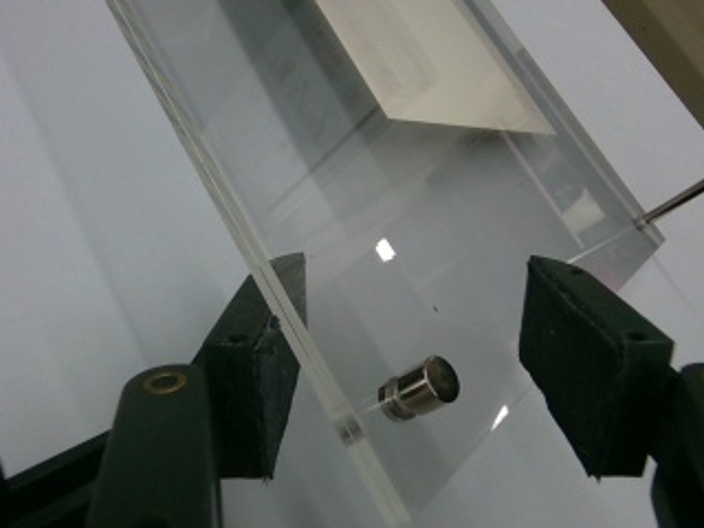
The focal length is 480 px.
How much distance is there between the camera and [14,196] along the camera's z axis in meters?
0.113

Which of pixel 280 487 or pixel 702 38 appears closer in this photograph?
pixel 280 487

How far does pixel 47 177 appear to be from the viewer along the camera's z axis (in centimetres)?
11.8

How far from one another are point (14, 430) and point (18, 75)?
0.089 meters

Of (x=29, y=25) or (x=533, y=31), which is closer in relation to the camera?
(x=29, y=25)

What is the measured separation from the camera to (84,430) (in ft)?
0.329

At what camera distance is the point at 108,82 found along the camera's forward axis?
13.6 cm

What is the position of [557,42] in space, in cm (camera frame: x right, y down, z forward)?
(13.8, -14.8, 31.2)

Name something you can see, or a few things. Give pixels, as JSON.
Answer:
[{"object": "short metal stud", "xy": [416, 388]}]

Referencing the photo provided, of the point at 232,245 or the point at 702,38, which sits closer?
the point at 232,245

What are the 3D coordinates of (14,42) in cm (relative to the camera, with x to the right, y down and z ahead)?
(-8.9, -5.8, 12.9)

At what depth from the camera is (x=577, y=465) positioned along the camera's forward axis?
0.147 metres

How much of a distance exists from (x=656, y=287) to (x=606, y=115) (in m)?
0.127

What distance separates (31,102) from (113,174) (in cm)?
2.7

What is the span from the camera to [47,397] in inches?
3.92

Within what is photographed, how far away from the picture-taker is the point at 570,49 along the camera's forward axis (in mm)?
319

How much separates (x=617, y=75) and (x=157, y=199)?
0.343 m

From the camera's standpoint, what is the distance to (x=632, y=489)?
0.504 ft
